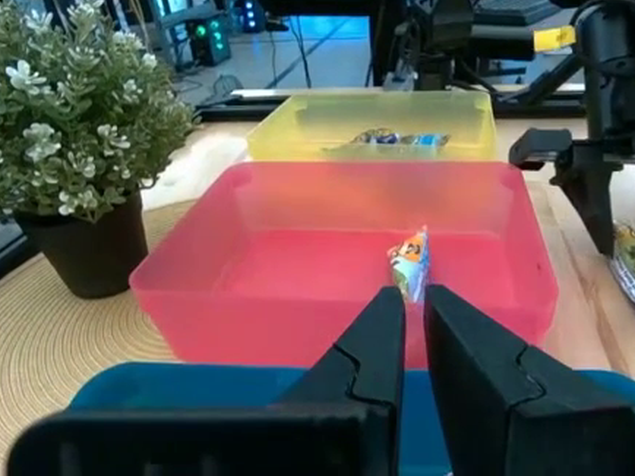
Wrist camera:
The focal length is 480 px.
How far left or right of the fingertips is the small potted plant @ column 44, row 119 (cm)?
Left: 21.4 cm.
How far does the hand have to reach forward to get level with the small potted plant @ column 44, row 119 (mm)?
204 mm.
